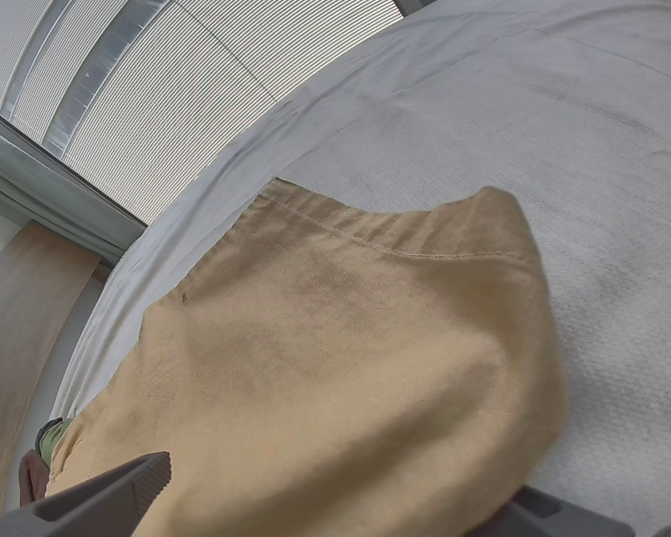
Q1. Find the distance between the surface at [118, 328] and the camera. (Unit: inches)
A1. 15.0

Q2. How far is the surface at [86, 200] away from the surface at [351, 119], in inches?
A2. 44.7

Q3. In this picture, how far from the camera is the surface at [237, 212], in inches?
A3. 12.1

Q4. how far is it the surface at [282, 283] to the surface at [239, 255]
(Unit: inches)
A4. 2.6

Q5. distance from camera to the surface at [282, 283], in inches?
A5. 6.1

